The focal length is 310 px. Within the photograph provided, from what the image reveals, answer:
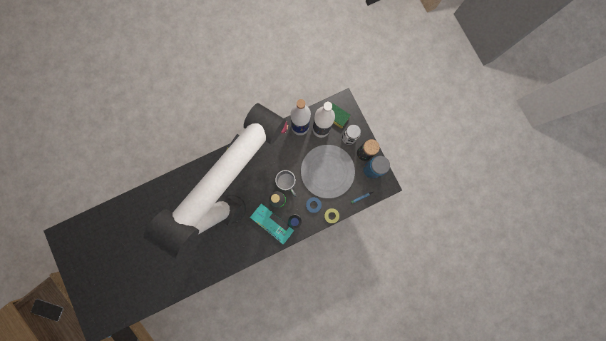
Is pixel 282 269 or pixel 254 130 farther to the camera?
pixel 282 269

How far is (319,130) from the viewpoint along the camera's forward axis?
1.23 meters

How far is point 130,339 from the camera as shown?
5.316 feet

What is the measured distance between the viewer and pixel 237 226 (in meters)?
1.29

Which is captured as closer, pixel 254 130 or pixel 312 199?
pixel 254 130

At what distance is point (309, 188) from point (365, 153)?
27.4 centimetres

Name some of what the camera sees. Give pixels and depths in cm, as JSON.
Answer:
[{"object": "bottle", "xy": [277, 199], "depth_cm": 107.8}, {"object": "jar", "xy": [351, 134], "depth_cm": 123.0}]

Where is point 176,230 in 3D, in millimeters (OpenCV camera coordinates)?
(-302, 144, 734)

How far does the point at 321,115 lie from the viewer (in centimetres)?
112.2

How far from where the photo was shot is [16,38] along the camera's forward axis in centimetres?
201.7

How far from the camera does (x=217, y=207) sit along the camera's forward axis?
1023mm

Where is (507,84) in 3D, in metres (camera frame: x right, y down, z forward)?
(1.344, -0.564, 2.040)

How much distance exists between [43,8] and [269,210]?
2.15 metres

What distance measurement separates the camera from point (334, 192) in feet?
4.28

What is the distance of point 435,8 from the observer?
2.09m

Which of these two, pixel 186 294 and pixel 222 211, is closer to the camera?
pixel 222 211

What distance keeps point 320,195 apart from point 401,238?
33.93 inches

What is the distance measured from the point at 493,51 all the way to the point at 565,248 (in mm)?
1292
